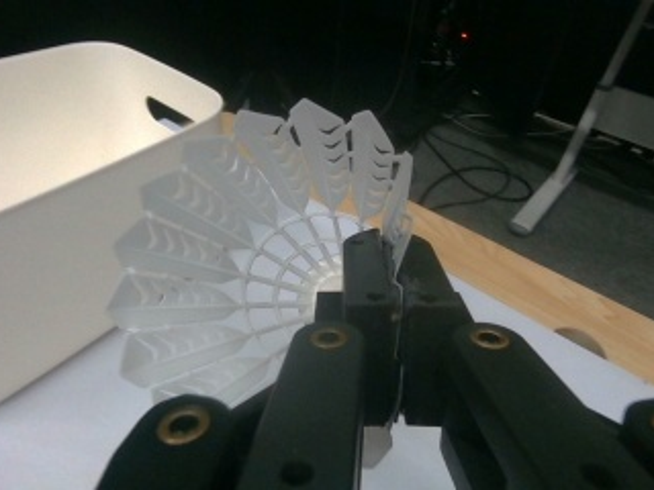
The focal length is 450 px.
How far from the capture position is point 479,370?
2.49 inches

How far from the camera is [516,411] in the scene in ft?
0.18

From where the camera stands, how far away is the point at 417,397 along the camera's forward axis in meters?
0.08

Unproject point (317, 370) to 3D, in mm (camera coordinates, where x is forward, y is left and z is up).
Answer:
(65, 1, -18)

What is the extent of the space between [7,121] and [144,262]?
1.072ft

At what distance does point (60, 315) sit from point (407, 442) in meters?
0.25

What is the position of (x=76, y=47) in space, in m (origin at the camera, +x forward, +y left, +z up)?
(0.386, 0.216, 0.170)

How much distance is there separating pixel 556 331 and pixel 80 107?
486mm

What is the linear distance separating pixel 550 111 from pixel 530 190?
555mm

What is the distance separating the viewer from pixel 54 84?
389mm

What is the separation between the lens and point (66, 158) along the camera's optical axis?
42.8cm

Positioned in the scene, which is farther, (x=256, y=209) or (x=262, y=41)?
(x=262, y=41)

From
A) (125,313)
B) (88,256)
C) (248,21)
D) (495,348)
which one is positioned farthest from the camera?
(248,21)

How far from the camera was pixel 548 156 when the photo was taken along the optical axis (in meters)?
1.79

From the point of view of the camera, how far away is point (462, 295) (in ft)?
1.32

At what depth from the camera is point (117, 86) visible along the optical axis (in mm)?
414

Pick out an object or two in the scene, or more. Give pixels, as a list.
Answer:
- shuttlecock (242, 256)

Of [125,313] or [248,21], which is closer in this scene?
[125,313]
